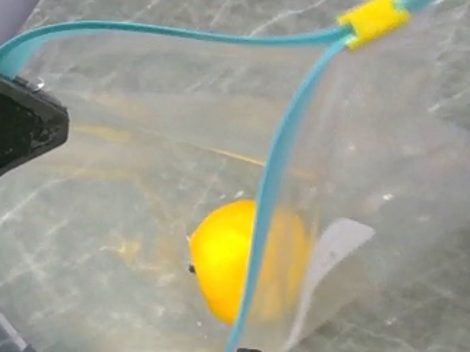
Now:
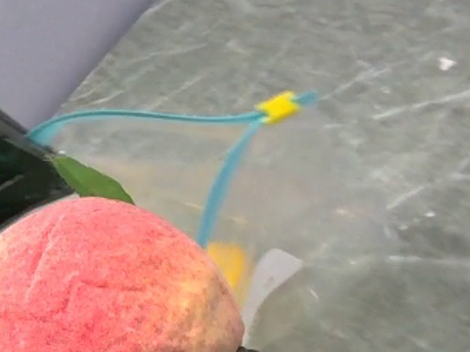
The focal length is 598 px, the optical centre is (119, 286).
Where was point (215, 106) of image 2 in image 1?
[187, 26]
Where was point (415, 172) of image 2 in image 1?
[429, 87]
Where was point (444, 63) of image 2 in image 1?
out of view
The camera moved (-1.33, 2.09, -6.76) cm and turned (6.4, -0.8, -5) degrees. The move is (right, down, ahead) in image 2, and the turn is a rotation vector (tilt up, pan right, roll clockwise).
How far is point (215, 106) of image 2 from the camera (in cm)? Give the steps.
Match in image 1: (187, 26)
Lens distortion: small
Corrected for the turn = (187, 26) rotated by (-6.4, 0.8, 5) degrees = (211, 108)
Disparity in x = 211 - 215 = -4 px, too small to triangulate
Depth: about 59.2 cm
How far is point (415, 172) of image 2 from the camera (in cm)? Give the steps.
Match in image 1: (429, 87)
Lens distortion: small
Corrected for the turn = (429, 87) rotated by (-6.4, 0.8, 5) degrees = (444, 185)
Disparity in x = 444 - 415 = 29 px
Pixels from centre = 444 - 119 = 325 px
Depth = (focal length * move right - pixels from centre * move ahead) / disparity = (598 * (-1.33) - 325 * (-6.76)) / 29 = (-795.34 - (-2197)) / 29 = 1401.66 / 29 = 48.3 cm
